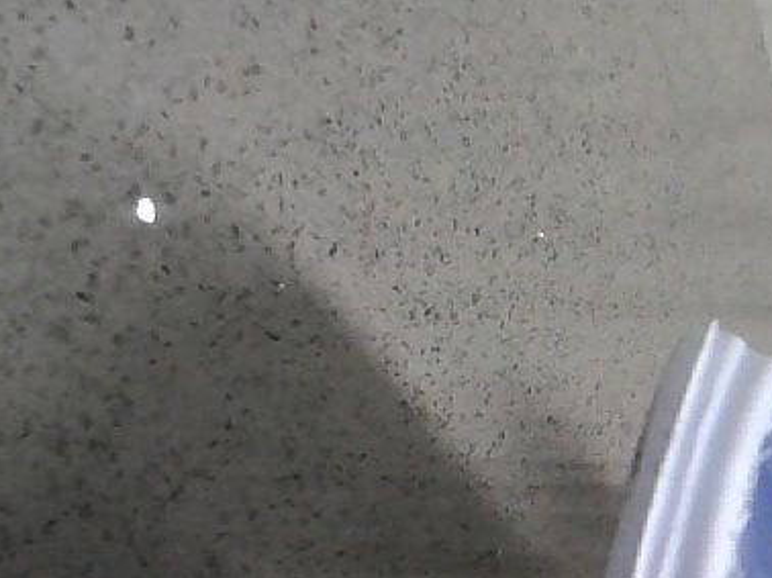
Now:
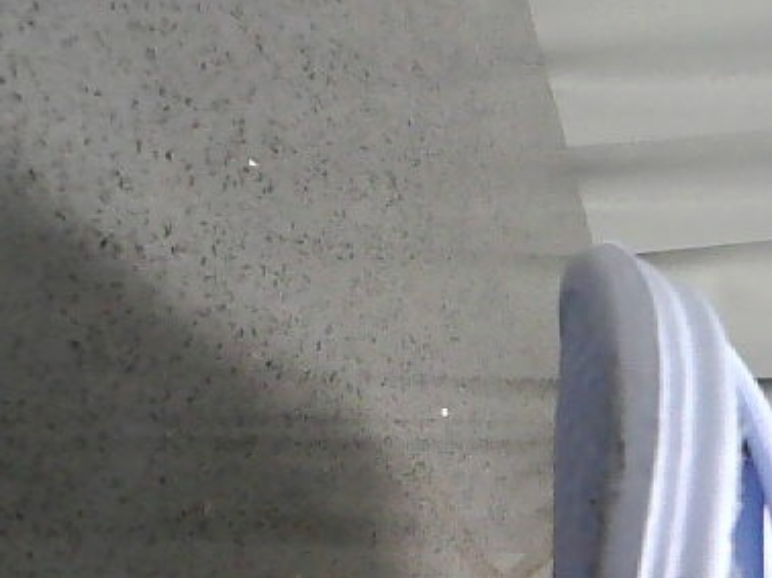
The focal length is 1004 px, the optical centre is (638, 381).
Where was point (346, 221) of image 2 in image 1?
[613, 283]
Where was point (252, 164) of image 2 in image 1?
[540, 235]
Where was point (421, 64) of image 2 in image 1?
[678, 131]
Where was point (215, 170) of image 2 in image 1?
[512, 242]
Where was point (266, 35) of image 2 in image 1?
[554, 116]
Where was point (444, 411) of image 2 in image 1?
hidden
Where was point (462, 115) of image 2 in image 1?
[711, 176]
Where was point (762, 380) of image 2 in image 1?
out of view
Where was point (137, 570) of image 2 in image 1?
out of view
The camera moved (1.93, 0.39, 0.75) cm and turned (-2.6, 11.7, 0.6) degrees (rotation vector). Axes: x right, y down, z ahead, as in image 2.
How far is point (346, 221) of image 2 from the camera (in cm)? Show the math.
In image 1: (613, 283)
Lens distortion: small
Without the rotation = (613, 283) rotated by (2.6, -11.7, -0.6) degrees = (402, 235)
Shift in x = 402 - 346 = 56 px
Pixels from centre = 402 - 638 = -236 px
Depth = (focal length · move right - pixels from centre · move ahead) / shift = (1004 · 1.93 - (-236) · 0.75) / 56 = (1937.72 - (-177)) / 56 = 2114.72 / 56 = 37.8 cm
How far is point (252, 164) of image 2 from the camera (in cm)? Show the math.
In image 1: (540, 235)
Lens distortion: small
Without the rotation = (540, 235) rotated by (2.6, -11.7, -0.6) degrees = (322, 183)
Shift in x = 322 - 252 = 70 px
Pixels from centre = 322 - 638 = -316 px
Depth = (focal length · move right - pixels from centre · move ahead) / shift = (1004 · 1.93 - (-316) · 0.75) / 70 = (1937.72 - (-237)) / 70 = 2174.72 / 70 = 31.1 cm
